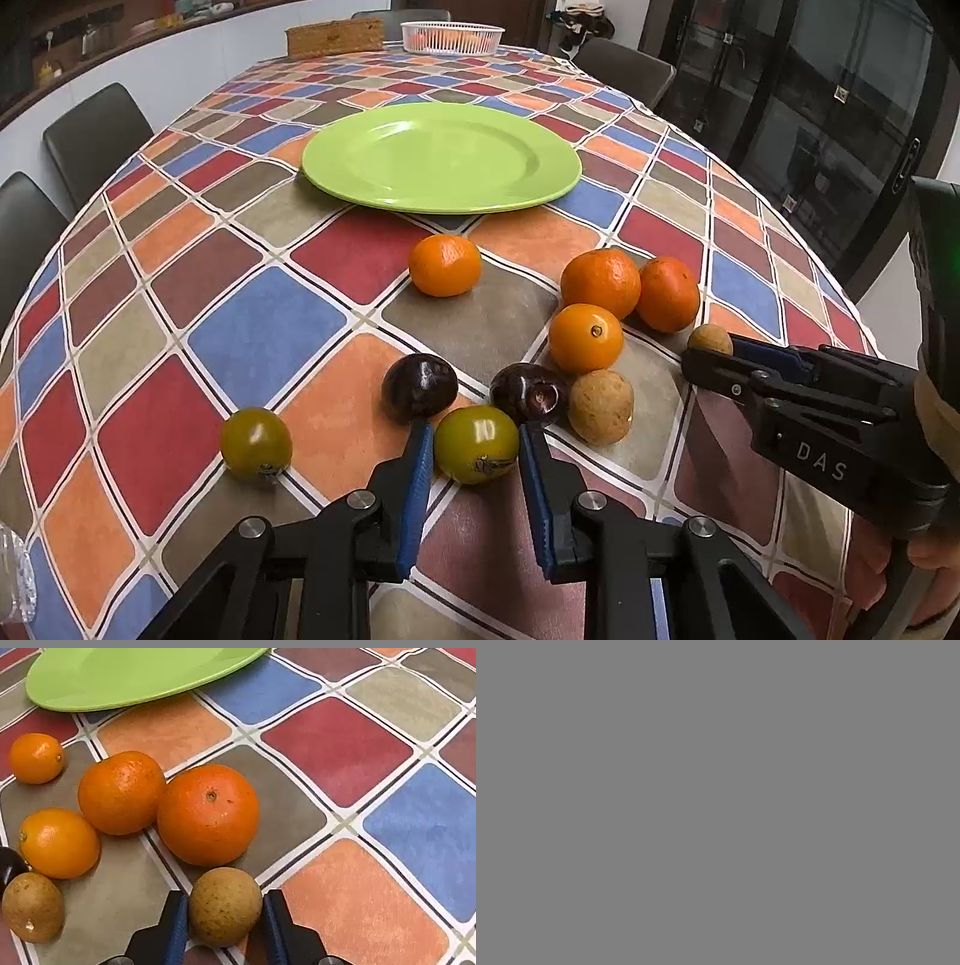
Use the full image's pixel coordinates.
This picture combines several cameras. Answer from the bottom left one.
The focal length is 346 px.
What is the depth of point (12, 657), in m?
0.349
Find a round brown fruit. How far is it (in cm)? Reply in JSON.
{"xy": [226, 914], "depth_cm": 11.0}
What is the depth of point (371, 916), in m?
0.122
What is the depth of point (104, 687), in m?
0.238
